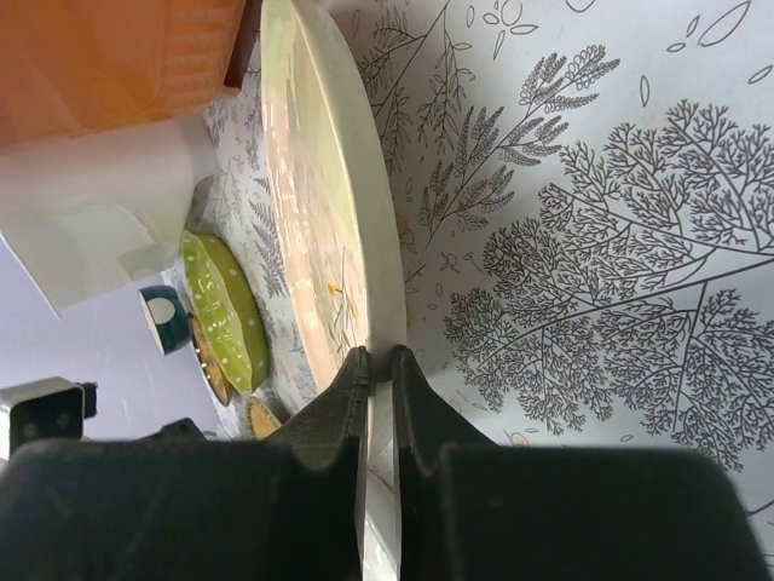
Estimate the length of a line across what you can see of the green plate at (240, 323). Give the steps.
Physical size ≈ 17.0 cm
Edge pixels: (195, 232), (256, 386)
Size in the image = √((256 - 195)² + (386 - 232)²) = 166 px
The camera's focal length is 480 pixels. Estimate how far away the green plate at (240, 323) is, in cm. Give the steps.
Depth = focal length × physical size / size in the image = 480 × 17.0 / 166 = 49.2 cm
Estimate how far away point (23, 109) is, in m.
0.238
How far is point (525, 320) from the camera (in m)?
0.187
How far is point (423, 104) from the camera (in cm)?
19.2
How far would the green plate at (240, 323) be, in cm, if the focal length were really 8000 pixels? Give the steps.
Depth = focal length × physical size / size in the image = 8000 × 17.0 / 166 = 819.3 cm
